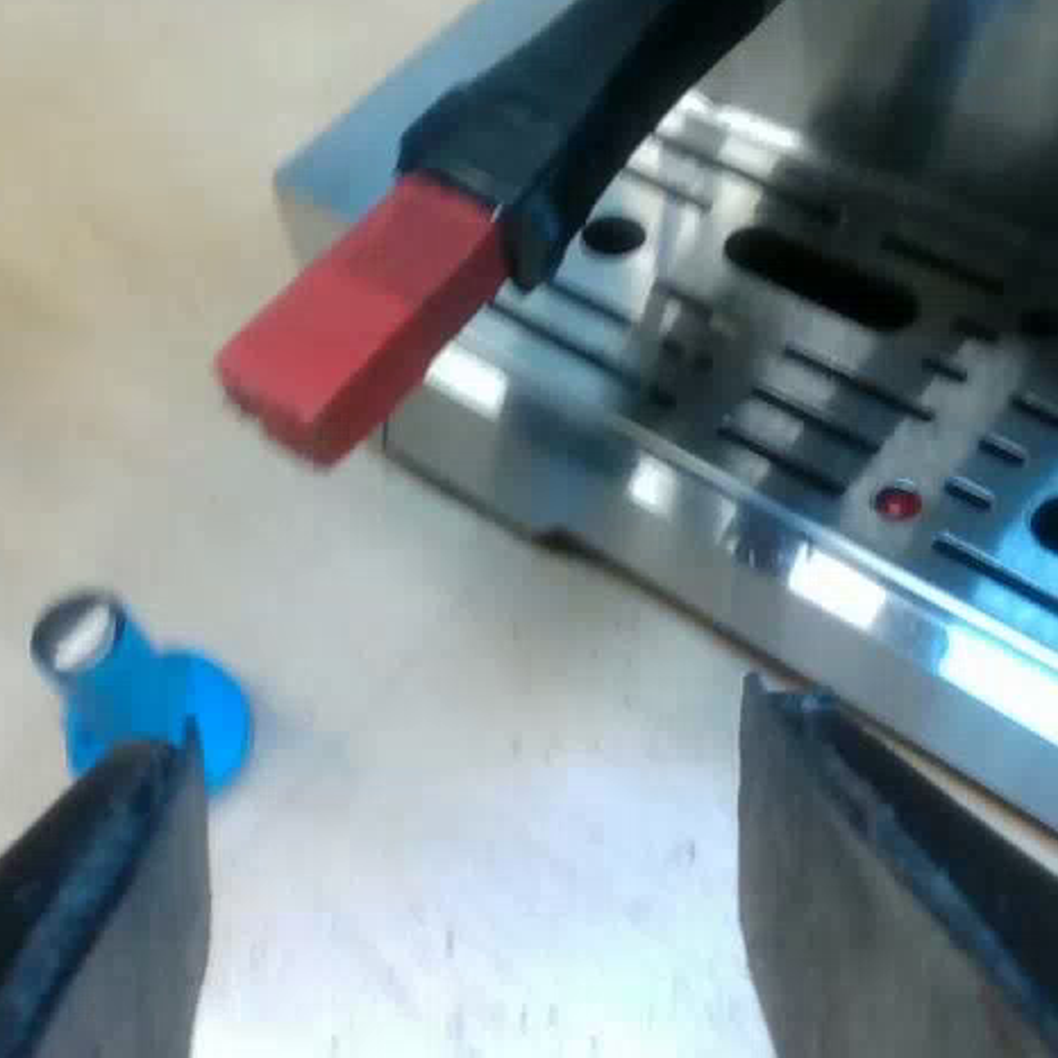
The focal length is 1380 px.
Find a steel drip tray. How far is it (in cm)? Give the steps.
Location: (823, 400)
Edges: (774, 655), (1026, 237)
Size in pixels = sqrt((1026 - 774)**2 + (655 - 237)**2) = 488 px
True size ~ 13.4 cm
Distance = focal length * true size / size in pixels = 1380 * 13.4 / 488 = 37.9 cm
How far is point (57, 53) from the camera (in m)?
0.573
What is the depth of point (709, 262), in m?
0.387
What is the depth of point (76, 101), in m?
0.554
